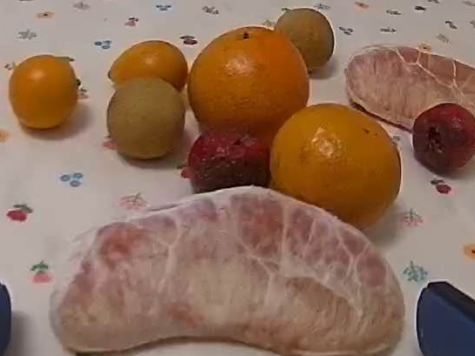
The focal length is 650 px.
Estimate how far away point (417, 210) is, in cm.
20.8
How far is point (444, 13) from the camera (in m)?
0.34
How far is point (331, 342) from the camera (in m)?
0.15
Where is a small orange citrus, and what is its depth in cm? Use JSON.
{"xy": [149, 65], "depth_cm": 22.4}
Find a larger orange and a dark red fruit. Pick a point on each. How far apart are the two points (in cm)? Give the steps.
Larger orange: at (249, 83), depth ≈ 20.5 cm
Dark red fruit: at (229, 157), depth ≈ 18.8 cm
Difference in the image plane ≈ 2.4 cm
Depth difference = 20.5 - 18.8 = 1.7 cm
Total distance = √(difference in the image plane² + depth difference²) = √(2.4² + 1.7²) = 2.9 cm
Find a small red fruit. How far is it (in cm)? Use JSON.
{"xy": [445, 137], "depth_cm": 21.6}
